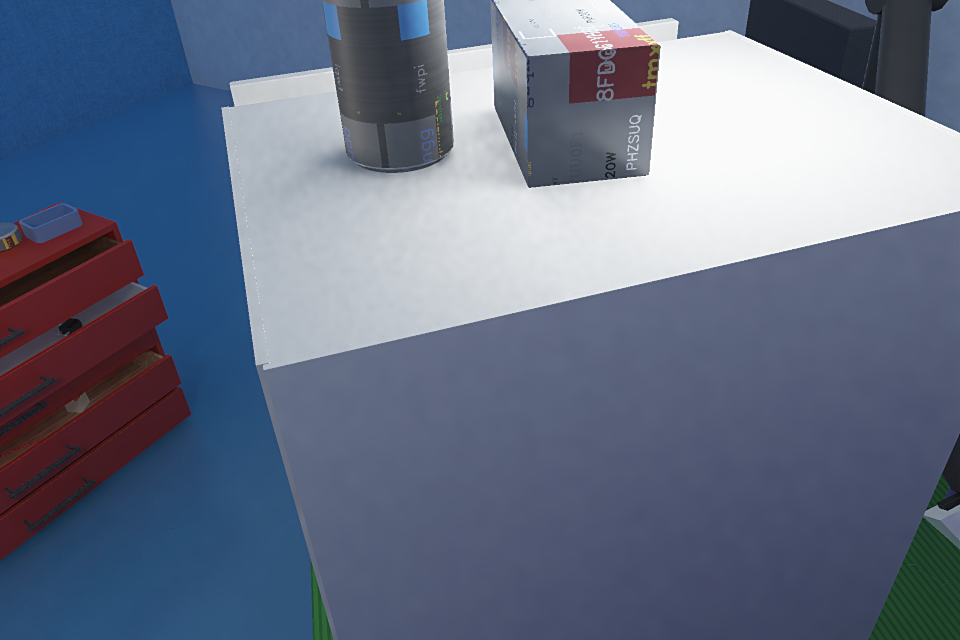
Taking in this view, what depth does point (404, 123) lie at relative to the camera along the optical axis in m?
0.428

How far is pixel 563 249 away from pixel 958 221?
202 mm

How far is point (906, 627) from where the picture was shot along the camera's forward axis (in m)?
0.791

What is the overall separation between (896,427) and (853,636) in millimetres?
252

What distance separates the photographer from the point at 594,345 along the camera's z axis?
1.163 feet

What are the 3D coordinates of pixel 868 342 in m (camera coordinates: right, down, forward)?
(0.212, 0.012, 0.418)

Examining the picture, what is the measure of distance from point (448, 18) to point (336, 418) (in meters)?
3.207

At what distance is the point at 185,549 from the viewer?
1724 millimetres

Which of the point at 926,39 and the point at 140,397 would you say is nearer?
the point at 926,39

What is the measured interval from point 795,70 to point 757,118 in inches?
4.01

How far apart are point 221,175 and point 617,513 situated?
3241 millimetres

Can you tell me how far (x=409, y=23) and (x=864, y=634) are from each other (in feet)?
1.948

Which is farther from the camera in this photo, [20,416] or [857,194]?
[20,416]

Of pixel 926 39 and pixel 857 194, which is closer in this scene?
pixel 857 194

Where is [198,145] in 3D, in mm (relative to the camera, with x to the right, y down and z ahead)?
(-1337, -829, 3636)

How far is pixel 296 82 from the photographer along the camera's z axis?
627mm

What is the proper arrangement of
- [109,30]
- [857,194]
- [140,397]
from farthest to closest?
[109,30] > [140,397] > [857,194]

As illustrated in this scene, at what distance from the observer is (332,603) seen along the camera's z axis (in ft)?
1.308

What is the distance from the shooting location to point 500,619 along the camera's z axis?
0.455 meters

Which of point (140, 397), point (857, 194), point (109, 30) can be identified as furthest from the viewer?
point (109, 30)

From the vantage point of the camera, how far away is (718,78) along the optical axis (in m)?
0.552

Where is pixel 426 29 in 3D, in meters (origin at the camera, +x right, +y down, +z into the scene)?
(-0.028, -0.155, 0.407)

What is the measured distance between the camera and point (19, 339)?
1582 millimetres
